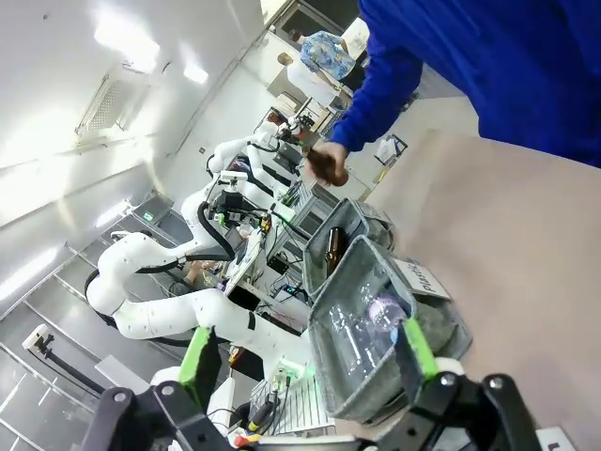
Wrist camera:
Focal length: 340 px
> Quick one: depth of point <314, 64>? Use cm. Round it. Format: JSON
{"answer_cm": 396}
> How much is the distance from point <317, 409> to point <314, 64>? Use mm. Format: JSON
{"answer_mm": 4113}
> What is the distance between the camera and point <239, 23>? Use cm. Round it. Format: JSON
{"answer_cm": 403}
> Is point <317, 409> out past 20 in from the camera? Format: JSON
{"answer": true}
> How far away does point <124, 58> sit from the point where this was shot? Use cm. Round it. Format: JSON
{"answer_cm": 225}
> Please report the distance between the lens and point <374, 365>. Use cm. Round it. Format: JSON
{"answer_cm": 50}
